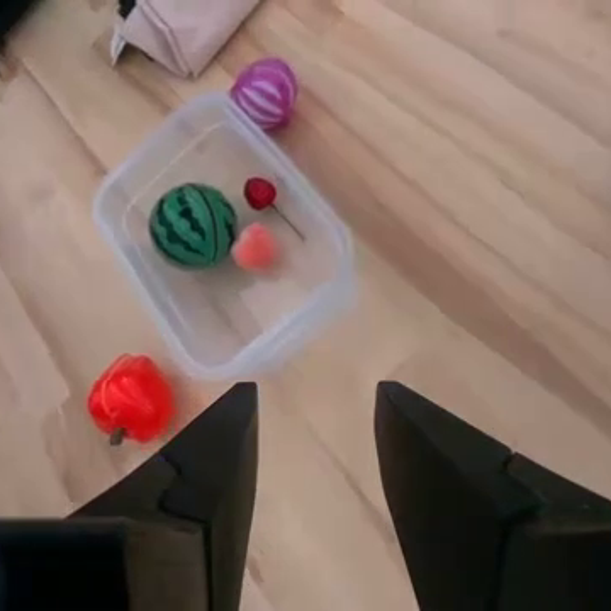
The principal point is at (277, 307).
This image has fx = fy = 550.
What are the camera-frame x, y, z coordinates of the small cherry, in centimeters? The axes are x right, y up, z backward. (-0.9, 8.4, -40.4)
